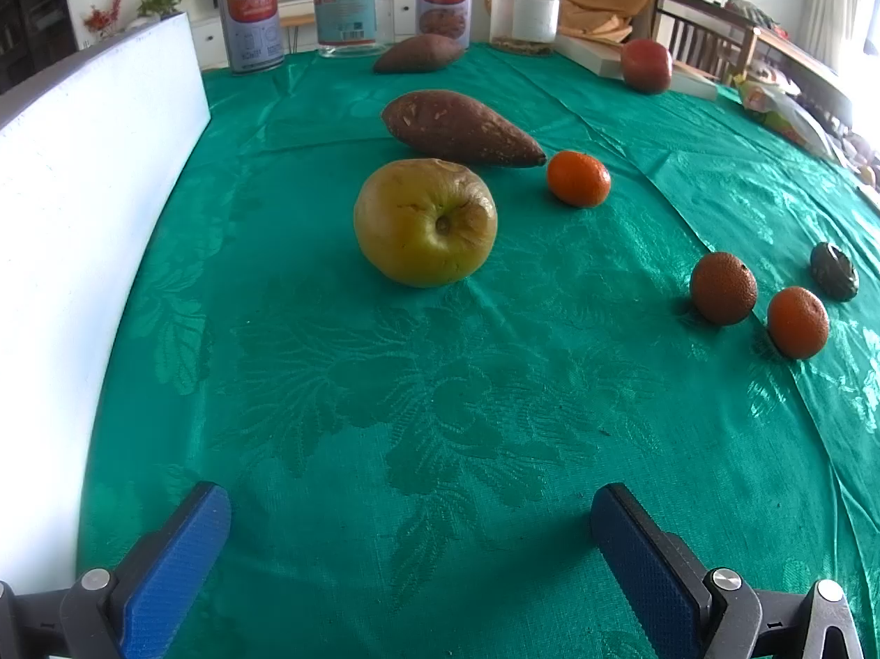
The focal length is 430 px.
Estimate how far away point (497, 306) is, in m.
0.157
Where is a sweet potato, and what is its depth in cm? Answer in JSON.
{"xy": [443, 125], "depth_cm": 20.1}
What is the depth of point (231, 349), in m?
0.146
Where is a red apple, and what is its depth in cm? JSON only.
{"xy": [648, 65], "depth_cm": 31.7}
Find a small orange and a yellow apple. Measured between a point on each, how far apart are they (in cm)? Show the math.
Small orange: pixel (579, 177), depth ≈ 18.3 cm
Yellow apple: pixel (423, 216), depth ≈ 13.1 cm
Offset in the image plane ≈ 8.8 cm
Depth offset = 18.3 − 13.1 = 5.2 cm
Straight-line distance = √(offset in the image plane² + depth offset²) = √(8.8² + 5.2²) = 10.2 cm
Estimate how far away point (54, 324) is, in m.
0.107
